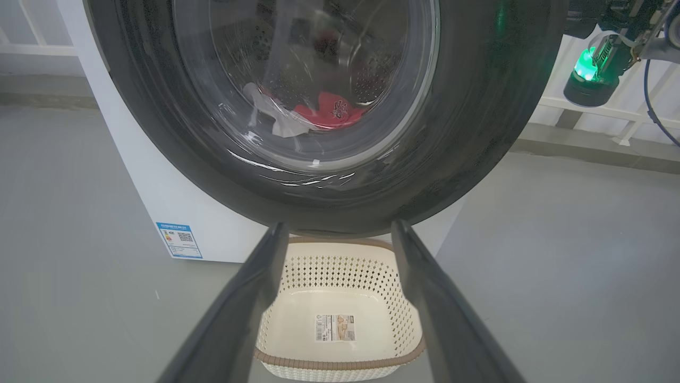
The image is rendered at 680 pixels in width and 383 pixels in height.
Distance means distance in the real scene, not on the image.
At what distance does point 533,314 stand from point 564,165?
1012 mm

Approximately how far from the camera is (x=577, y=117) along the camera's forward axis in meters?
1.209

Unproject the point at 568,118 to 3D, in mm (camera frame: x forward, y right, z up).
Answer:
(1219, 1103, 418)

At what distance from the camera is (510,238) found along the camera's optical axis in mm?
801

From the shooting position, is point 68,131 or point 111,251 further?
point 68,131

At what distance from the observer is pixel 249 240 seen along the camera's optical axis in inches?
20.70

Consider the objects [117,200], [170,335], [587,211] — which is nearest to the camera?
[170,335]

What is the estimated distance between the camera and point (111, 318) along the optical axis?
1.458 ft

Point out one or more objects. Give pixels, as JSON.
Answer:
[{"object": "clothes", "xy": [330, 108]}]

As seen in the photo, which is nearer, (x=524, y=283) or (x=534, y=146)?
(x=524, y=283)

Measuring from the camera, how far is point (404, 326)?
0.476m

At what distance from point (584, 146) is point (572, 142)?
5.0 centimetres

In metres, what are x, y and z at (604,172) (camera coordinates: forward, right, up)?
(1.246, 1.319, 0.165)

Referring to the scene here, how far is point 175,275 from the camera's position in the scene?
0.526 m

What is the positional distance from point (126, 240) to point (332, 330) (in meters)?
0.494

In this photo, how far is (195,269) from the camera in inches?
21.39

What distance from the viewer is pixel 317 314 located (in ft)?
1.695

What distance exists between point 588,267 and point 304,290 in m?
0.863
